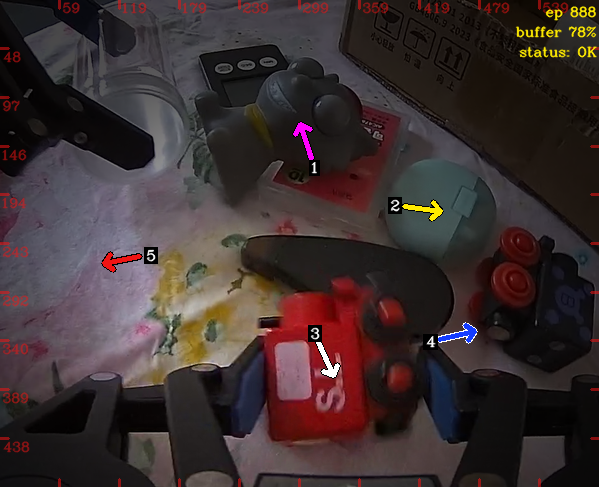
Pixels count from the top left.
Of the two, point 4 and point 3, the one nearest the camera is point 3.
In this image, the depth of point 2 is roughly 19 centimetres.
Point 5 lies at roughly 19 centimetres from the camera.
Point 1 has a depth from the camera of 19 centimetres.
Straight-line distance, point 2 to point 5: 15 centimetres.
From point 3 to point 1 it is 11 centimetres.
